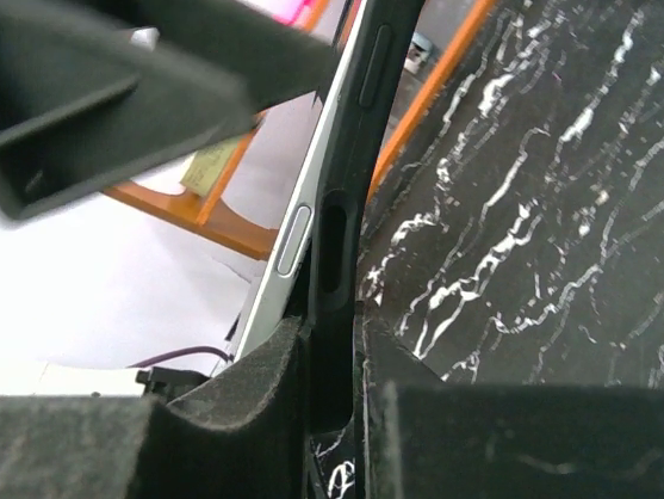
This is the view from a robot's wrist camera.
Query: Say how far the black case at pixel (347, 214) is from the surface at (585, 123).
Result: Around 28.7 cm
Query: the depth at the black case at pixel (347, 214)?
Result: Around 11.8 cm
Query: Estimate depth: the surface at (612, 114).
Result: Around 32.2 cm
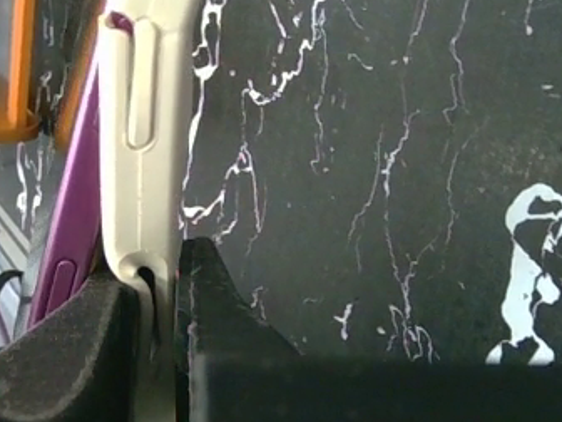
Query: Say how far the surface at (261, 158) is from the surface at (208, 297).
Result: Around 22.4 cm
Query: the depth at the phone case at pixel (166, 10)?
Result: Around 9.2 cm
Query: Estimate depth: the surface at (440, 391).
Result: Around 3.5 cm
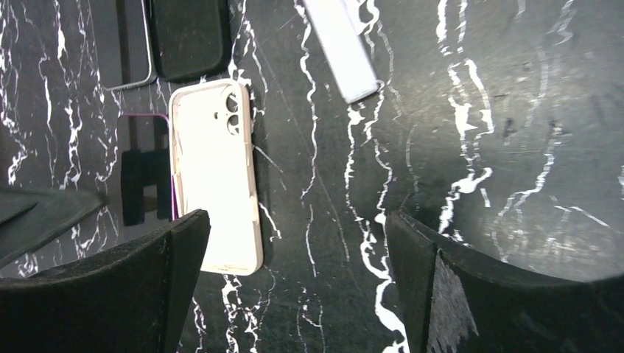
Query: Say how far the white stick at pixel (342, 48) is from the surface at (308, 156).
Result: Around 7.5 cm
Query: the depth at the white stick at pixel (342, 48)?
Result: Around 19.6 cm
Query: Estimate depth: the surface at (62, 319).
Result: Around 6.2 cm
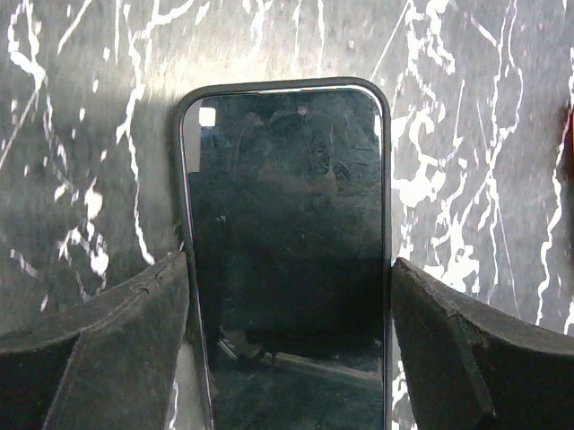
Query: Say how far the table at pixel (39, 134) is from the surface at (63, 30).
Result: Around 3.5 cm
Query: the depth at the surface at (89, 83)?
Result: Around 13.1 cm
Query: Estimate depth: the table at pixel (39, 134).
Result: Around 13.0 cm
